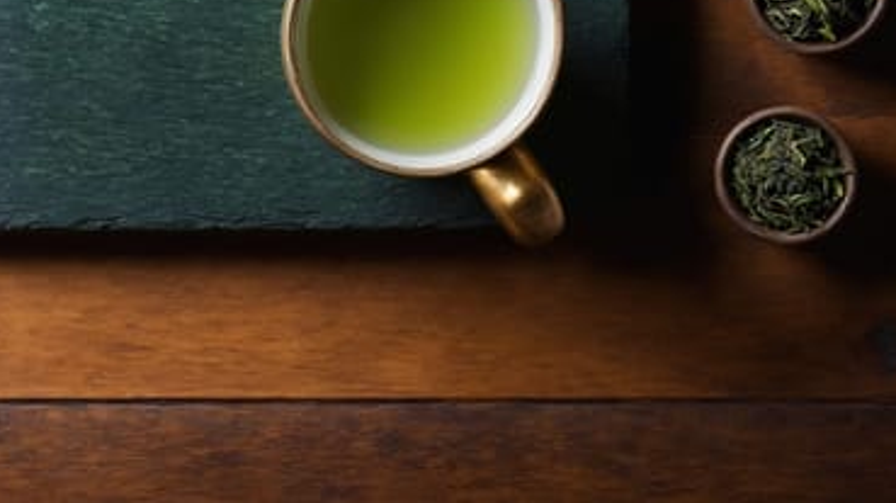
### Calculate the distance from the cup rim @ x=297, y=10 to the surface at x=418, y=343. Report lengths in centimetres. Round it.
13

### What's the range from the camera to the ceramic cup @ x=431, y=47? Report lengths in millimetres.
761

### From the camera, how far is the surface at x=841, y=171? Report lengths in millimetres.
782

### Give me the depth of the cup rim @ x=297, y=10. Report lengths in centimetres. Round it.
74

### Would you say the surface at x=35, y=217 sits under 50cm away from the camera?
no

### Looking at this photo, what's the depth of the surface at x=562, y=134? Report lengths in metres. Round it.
0.78

